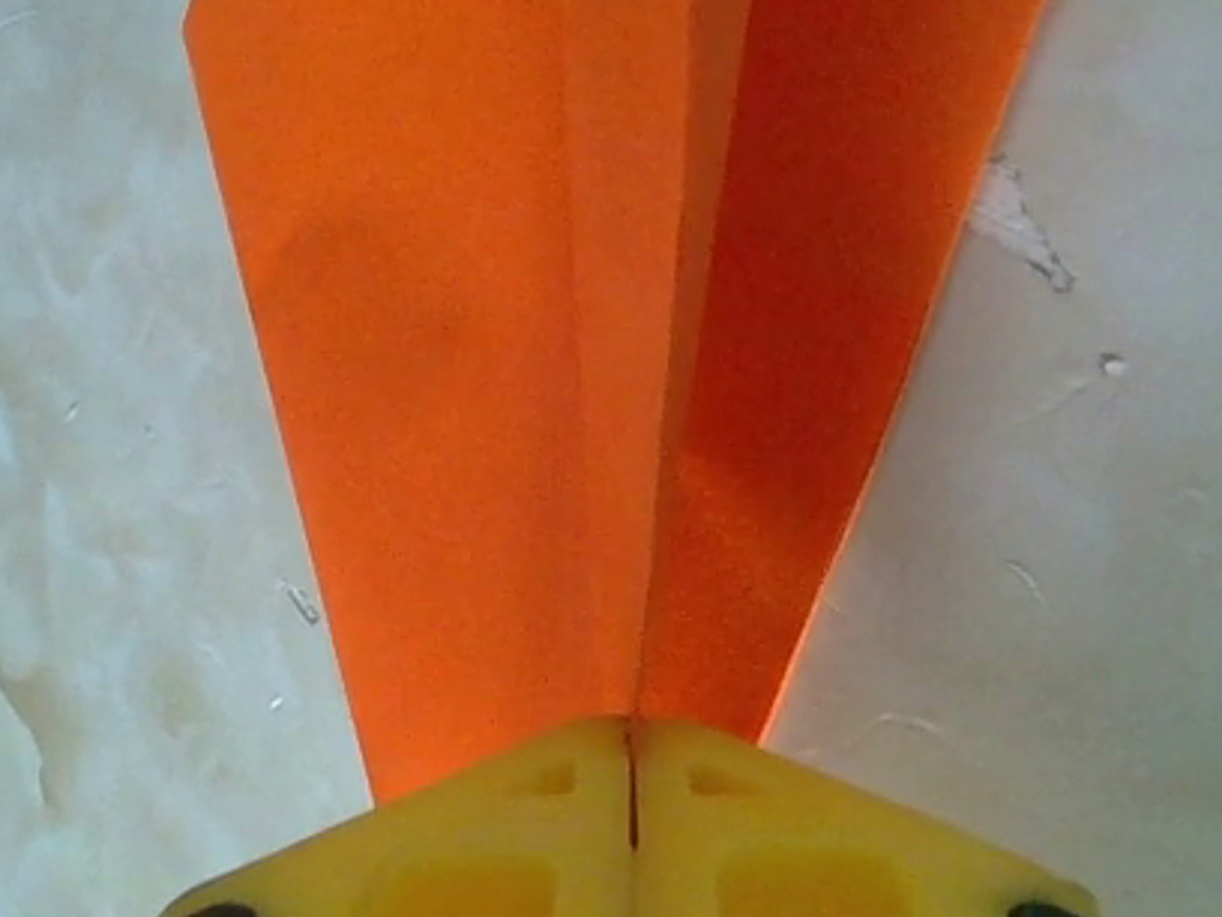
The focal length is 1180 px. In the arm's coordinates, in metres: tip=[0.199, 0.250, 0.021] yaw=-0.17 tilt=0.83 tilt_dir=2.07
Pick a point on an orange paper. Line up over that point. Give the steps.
Orange paper: at (597, 166)
Spot straight below the gripper: (704, 757)
Gap right in the image ~ -0.008 m
Gap up in the image ~ 0.053 m
Image right, in the arm's axes = (cos(yaw), sin(yaw)) = (cos(-0.17), sin(-0.17)) = (0.986, -0.169)
Image up, in the arm's axes = (-sin(yaw), cos(yaw)) = (0.169, 0.986)
Move = gap right * image right + gap up * image up = -0.008 * (0.986, -0.169) + 0.053 * (0.169, 0.986) = (0.001, 0.054) m
Target = tip + move = (0.199, 0.250) + (0.001, 0.054) = (0.200, 0.304) m
Distance to move = sqrt(0.001**2 + 0.054**2) = 0.054 m
Lined up to begin with (within 0.02 m)? 0.054 >= 0.02, so no
